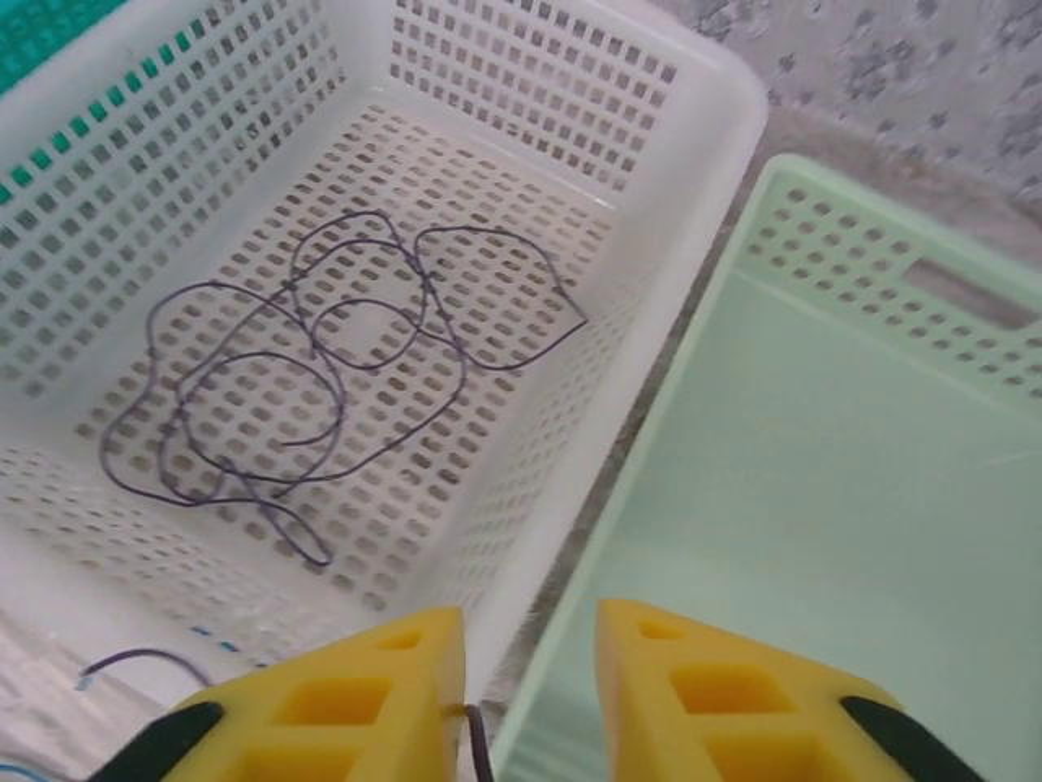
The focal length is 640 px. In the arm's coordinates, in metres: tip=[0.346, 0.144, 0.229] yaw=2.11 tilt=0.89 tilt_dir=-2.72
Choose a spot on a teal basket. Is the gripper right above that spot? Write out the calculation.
Teal basket: at (38, 28)
Where the gripper would land: (482, 663)
Error right in the image: about -0.199 m
Error up in the image: about 0.261 m
Image right, in the arm's axes = (cos(yaw), sin(yaw)) = (cos(2.11), sin(2.11)) = (-0.513, 0.858)
Image up, in the arm's axes = (-sin(yaw), cos(yaw)) = (-0.858, -0.513)
Move = error right * image right + error up * image up = -0.199 * (-0.513, 0.858) + 0.261 * (-0.858, -0.513) = (-0.122, -0.305) m
Target = tip + move = (0.346, 0.144) + (-0.122, -0.305) = (0.224, -0.161) m
Distance to move = sqrt((-0.122)^2 + (-0.305)^2) = 0.328 m
Lined up (within 0.02 m)? 0.328 >= 0.02, so no
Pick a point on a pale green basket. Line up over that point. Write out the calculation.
Pale green basket: at (826, 497)
Where the gripper would land: (482, 663)
Error right in the image: about 0.189 m
Error up in the image: about 0.082 m
Image right, in the arm's axes = (cos(yaw), sin(yaw)) = (cos(2.11), sin(2.11)) = (-0.513, 0.858)
Image up, in the arm's axes = (-sin(yaw), cos(yaw)) = (-0.858, -0.513)
Move = error right * image right + error up * image up = 0.189 * (-0.513, 0.858) + 0.082 * (-0.858, -0.513) = (-0.167, 0.120) m
Target = tip + move = (0.346, 0.144) + (-0.167, 0.120) = (0.179, 0.264) m
Distance to move = sqrt((-0.167)^2 + 0.120^2) = 0.206 m
Already lined up (within 0.02 m)? 0.206 >= 0.02, so no
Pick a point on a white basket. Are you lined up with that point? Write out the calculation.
White basket: at (197, 131)
Where the gripper would land: (482, 663)
Error right in the image: about -0.140 m
Error up in the image: about 0.243 m
Image right, in the arm's axes = (cos(yaw), sin(yaw)) = (cos(2.11), sin(2.11)) = (-0.513, 0.858)
Image up, in the arm's axes = (-sin(yaw), cos(yaw)) = (-0.858, -0.513)
Move = error right * image right + error up * image up = -0.140 * (-0.513, 0.858) + 0.243 * (-0.858, -0.513) = (-0.137, -0.245) m
Target = tip + move = (0.346, 0.144) + (-0.137, -0.245) = (0.209, -0.101) m
Distance to move = sqrt((-0.137)^2 + (-0.245)^2) = 0.281 m
Lined up (within 0.02 m)? 0.281 >= 0.02, so no
